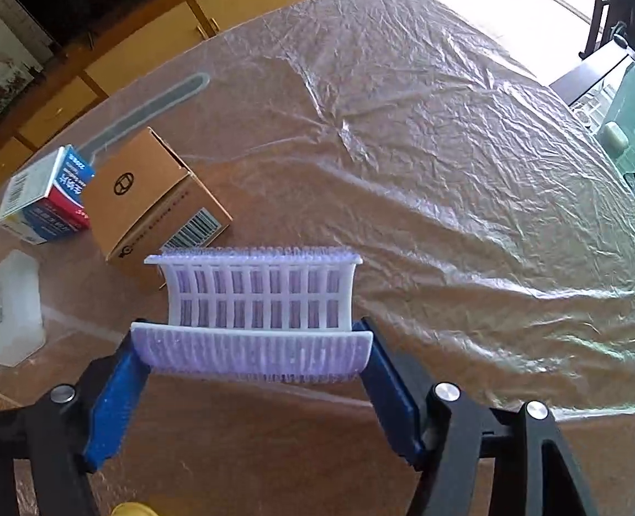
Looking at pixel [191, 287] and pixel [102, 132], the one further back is pixel [102, 132].
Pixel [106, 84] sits 117.7 centimetres from the camera.
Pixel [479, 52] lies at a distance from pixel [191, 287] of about 22.8 centimetres.
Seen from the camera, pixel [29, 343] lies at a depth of 16.2 centimetres.
